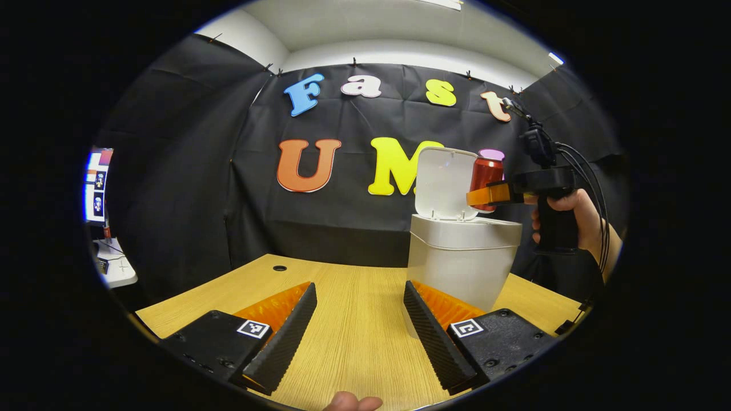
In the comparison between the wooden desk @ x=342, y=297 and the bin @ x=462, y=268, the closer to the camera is the bin.
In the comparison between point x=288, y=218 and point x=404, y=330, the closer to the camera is point x=404, y=330.
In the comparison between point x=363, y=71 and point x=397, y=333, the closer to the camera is point x=397, y=333.
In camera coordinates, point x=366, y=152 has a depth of 81.0cm.
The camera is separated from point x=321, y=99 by 80.3cm.
